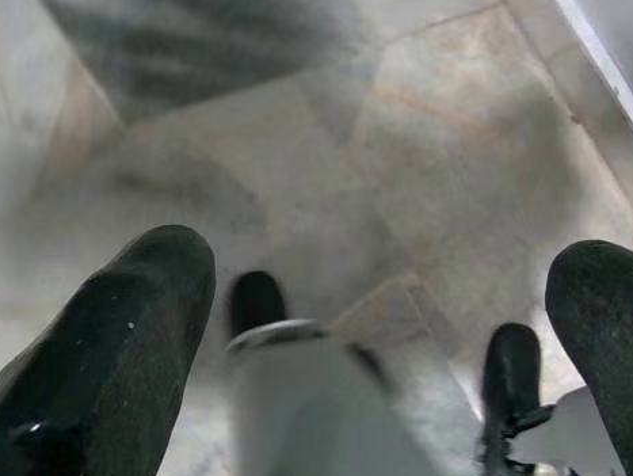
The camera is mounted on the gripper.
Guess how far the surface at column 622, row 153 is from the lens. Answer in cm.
67.3 cm
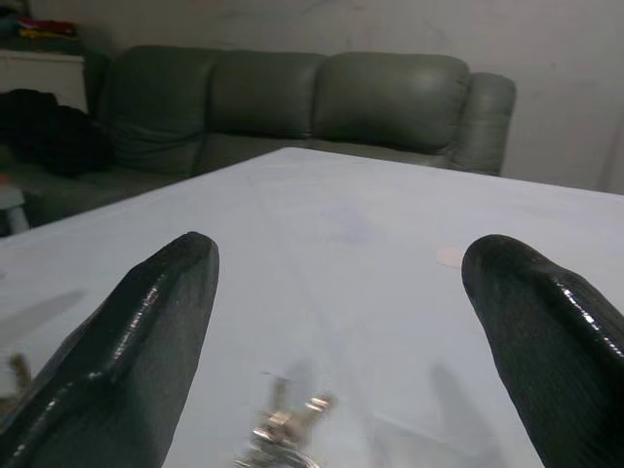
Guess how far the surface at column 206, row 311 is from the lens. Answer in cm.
9.2 cm
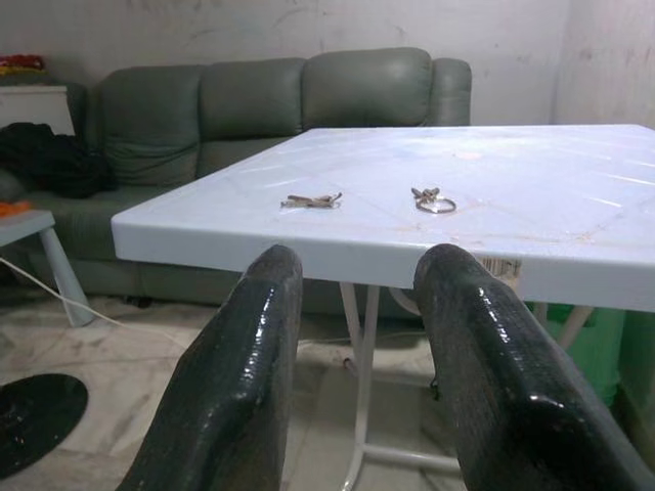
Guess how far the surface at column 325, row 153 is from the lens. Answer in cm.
73.8 cm
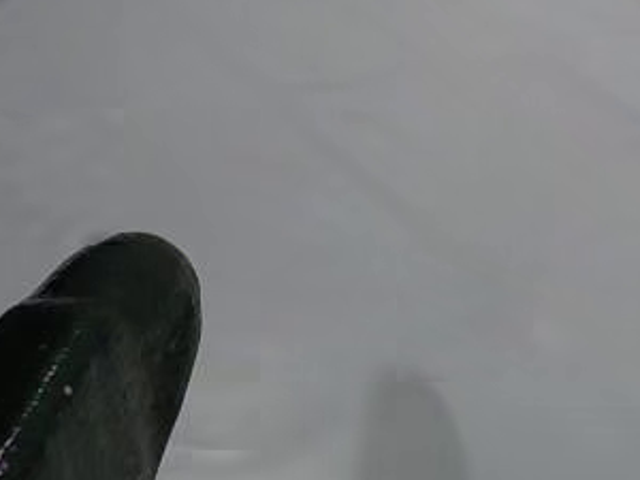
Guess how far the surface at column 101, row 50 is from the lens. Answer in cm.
29.7 cm
